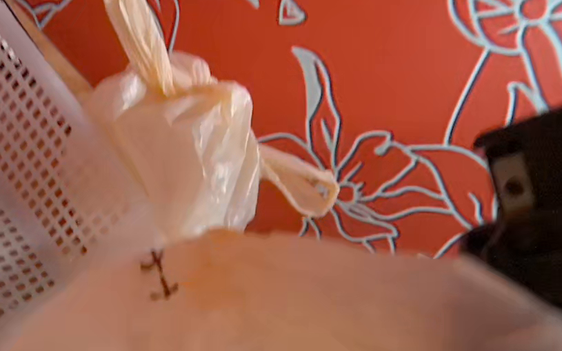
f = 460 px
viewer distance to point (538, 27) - 68.8cm
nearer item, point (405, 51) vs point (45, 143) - Point (45, 143)
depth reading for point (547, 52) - 69.4cm
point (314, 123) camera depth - 74.5cm
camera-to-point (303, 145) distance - 75.6cm
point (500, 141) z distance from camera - 19.2cm
